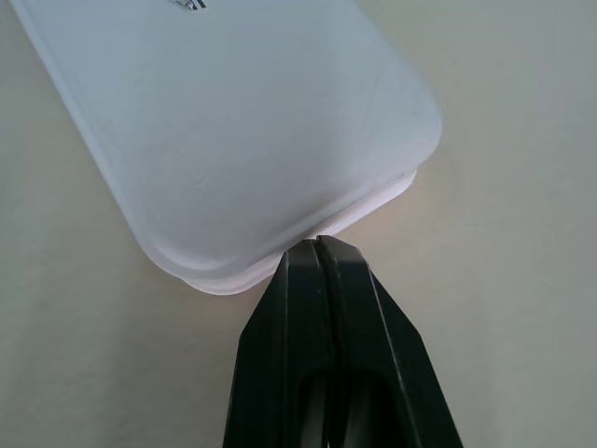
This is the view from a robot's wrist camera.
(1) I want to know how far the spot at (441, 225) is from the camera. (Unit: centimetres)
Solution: ~11.2 cm
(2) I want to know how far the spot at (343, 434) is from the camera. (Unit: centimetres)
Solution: ~6.0 cm
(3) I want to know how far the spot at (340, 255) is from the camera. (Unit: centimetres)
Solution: ~7.5 cm
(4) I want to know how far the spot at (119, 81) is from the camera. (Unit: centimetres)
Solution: ~10.3 cm
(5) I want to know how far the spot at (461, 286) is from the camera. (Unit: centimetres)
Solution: ~10.7 cm
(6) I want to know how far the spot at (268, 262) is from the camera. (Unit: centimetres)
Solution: ~9.0 cm
